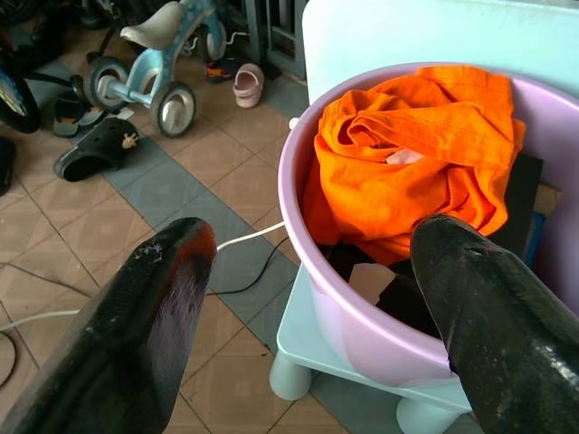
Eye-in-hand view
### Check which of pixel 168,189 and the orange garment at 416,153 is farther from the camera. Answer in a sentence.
Of pixel 168,189 and the orange garment at 416,153, the more distant from the viewpoint is pixel 168,189.

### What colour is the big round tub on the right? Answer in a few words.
Light purple

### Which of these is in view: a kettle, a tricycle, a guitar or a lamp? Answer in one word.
Tricycle

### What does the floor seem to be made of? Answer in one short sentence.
The floor seems to be made of ceramic or stone tiles.

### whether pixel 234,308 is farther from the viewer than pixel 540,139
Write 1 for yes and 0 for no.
1

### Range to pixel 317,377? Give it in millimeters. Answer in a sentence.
From the lens, pixel 317,377 is about 766 mm away.

